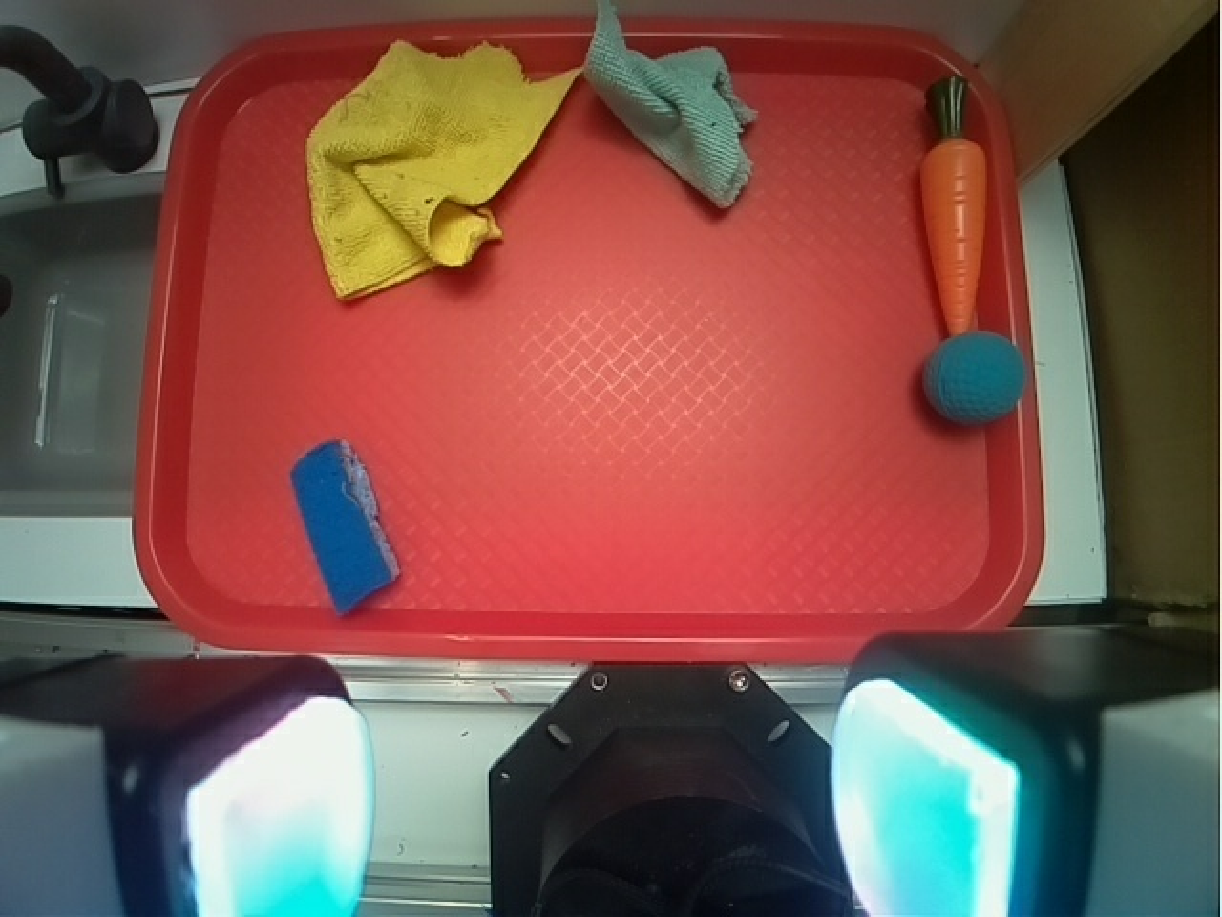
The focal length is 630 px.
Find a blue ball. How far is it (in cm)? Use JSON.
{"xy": [972, 377], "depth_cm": 27.1}
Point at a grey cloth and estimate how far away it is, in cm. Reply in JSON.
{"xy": [674, 98], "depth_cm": 28.2}
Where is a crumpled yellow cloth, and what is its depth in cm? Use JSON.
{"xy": [419, 169], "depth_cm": 30.0}
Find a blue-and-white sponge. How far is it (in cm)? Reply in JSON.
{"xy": [346, 524], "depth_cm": 28.0}
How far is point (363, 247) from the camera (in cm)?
30.0
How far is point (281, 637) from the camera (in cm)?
28.0
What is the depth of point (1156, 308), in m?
0.263
